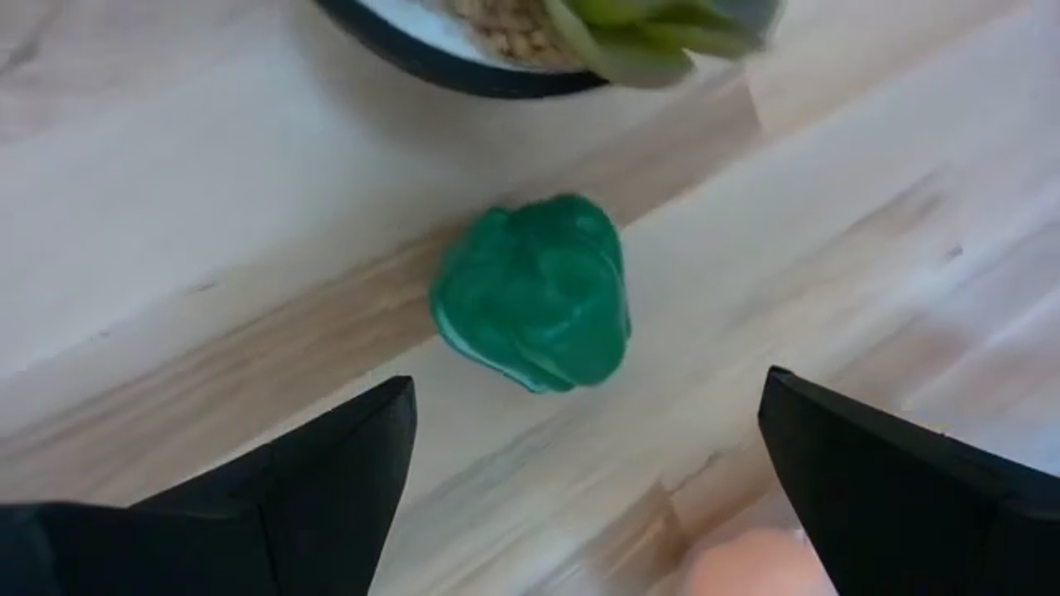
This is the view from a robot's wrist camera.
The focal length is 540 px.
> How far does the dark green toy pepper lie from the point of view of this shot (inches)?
approximately 4.7 inches
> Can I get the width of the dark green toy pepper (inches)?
approximately 1.9 inches
